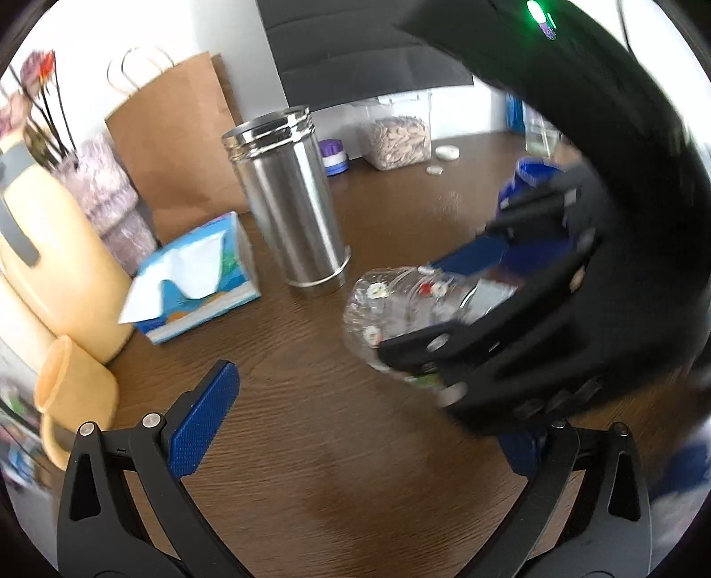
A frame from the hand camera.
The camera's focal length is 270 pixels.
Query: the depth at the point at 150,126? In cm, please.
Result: about 26.2 cm
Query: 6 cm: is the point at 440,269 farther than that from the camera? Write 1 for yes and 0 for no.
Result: 1
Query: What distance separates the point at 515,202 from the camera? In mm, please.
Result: about 127 mm
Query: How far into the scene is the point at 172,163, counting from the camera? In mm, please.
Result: about 309 mm
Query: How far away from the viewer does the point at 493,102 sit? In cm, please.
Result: about 43.0 cm
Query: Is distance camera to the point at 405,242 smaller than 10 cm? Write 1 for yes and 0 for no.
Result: 0
